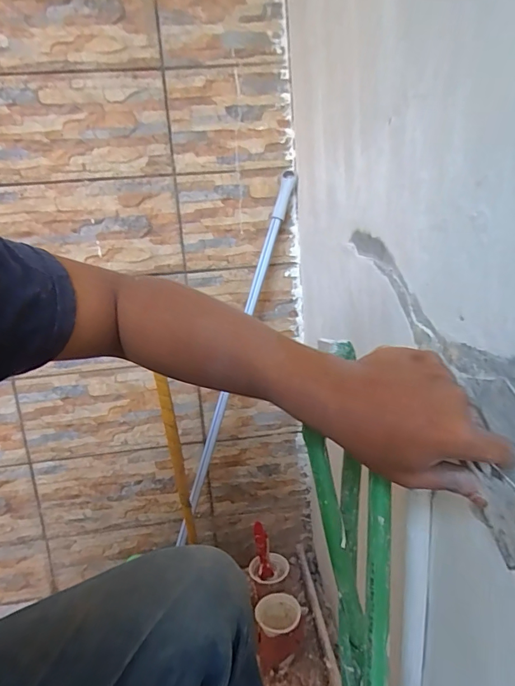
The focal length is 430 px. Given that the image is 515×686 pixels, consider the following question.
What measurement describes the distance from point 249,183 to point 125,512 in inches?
33.02

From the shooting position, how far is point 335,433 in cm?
29.8

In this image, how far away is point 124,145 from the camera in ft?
2.925

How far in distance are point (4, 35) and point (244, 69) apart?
469 mm

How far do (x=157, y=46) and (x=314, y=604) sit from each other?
1.228m

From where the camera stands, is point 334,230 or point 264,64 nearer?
point 334,230

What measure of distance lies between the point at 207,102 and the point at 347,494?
2.713 ft

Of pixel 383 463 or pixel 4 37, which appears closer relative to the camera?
pixel 383 463

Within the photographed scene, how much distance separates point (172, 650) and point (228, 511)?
2.391 ft

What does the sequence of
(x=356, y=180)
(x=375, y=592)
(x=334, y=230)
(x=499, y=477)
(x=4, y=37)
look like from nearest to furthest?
(x=499, y=477) → (x=375, y=592) → (x=356, y=180) → (x=334, y=230) → (x=4, y=37)

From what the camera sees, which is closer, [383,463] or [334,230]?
[383,463]

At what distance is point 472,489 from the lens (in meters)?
0.291

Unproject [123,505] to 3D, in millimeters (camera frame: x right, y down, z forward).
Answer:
(-330, 402, 1051)

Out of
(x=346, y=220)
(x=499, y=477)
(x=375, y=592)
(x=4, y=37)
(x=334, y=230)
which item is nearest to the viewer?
(x=499, y=477)

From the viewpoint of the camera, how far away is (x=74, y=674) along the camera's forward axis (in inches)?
13.63

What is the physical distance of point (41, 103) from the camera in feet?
2.812

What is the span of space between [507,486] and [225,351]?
0.211m

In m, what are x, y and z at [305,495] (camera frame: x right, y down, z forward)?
(0.124, 0.394, 1.099)

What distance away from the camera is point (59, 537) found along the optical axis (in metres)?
1.041

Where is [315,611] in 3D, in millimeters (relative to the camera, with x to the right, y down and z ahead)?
(129, 590, 935)

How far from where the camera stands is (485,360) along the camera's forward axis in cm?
30.9

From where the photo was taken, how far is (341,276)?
641 millimetres

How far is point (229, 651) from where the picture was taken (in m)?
0.402
